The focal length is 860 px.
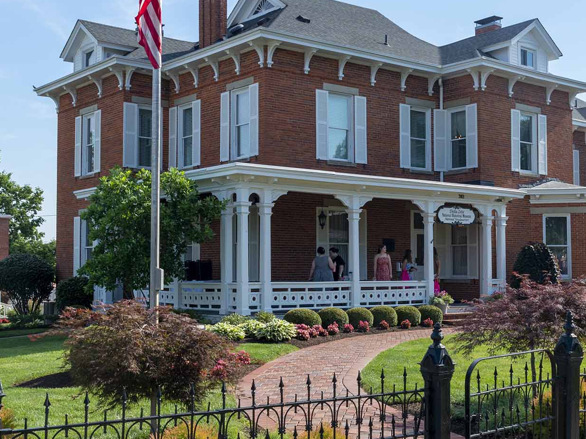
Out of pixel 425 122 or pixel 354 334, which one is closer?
pixel 354 334

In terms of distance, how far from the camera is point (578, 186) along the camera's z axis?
27.4 meters

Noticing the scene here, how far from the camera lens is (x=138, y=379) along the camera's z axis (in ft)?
27.1

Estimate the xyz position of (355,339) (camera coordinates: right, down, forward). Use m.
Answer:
(1.43, 2.71, 19.41)

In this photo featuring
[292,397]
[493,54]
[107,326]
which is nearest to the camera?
[107,326]

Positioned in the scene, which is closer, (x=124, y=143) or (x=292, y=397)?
(x=292, y=397)

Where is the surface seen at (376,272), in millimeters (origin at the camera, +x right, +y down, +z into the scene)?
(2367, 1483, 24043)

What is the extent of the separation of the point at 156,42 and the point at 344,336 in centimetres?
794

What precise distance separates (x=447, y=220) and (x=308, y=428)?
18.2m

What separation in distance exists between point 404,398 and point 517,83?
21.8 meters

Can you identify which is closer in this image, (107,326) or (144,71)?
(107,326)

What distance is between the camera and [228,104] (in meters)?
25.2

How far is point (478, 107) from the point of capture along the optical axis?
26.9 metres

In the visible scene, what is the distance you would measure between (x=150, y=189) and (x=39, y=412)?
11.0m

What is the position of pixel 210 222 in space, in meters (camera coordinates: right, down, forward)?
(-2.33, 0.08, 24.82)

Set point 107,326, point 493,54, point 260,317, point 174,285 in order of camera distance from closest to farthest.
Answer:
point 107,326
point 260,317
point 174,285
point 493,54

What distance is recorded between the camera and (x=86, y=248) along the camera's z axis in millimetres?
28594

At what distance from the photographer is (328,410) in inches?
434

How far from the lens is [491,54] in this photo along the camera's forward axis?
93.2ft

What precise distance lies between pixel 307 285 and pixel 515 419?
1316 cm

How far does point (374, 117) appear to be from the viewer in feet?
85.3

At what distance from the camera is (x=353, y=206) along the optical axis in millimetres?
22722

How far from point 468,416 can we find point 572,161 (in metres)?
24.9
